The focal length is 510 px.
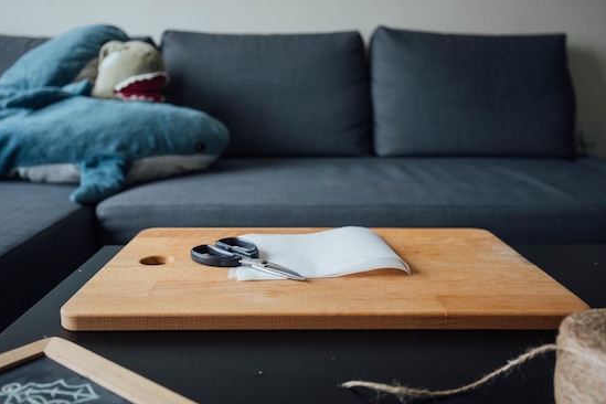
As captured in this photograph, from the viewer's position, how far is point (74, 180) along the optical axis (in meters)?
1.33

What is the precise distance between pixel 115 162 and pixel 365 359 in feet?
3.28

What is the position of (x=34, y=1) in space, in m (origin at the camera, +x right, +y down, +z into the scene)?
(-1.02, -0.76, 1.93)

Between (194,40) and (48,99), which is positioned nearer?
(48,99)

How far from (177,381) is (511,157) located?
63.7 inches

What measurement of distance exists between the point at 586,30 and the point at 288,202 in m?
1.66

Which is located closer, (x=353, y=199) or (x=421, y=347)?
(x=421, y=347)

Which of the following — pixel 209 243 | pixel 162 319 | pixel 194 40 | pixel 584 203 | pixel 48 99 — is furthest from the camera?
pixel 194 40

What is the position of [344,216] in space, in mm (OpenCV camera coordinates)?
(93, 33, 1122)

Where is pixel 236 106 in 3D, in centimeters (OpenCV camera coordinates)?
(-23, -33, 174)

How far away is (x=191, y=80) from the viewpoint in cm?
174

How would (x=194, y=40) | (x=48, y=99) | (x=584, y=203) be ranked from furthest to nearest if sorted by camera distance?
(x=194, y=40) → (x=48, y=99) → (x=584, y=203)

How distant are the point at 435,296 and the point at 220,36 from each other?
58.3 inches

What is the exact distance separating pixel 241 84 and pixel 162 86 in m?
0.28

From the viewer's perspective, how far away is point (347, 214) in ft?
3.68

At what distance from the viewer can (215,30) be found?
6.53ft

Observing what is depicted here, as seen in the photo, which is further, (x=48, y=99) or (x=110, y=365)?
(x=48, y=99)

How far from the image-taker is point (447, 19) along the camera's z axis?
2014mm

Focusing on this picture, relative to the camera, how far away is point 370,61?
188cm

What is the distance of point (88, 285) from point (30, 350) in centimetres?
12

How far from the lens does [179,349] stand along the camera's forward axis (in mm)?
491

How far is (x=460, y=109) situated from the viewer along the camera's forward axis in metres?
1.75

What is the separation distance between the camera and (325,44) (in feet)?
5.89
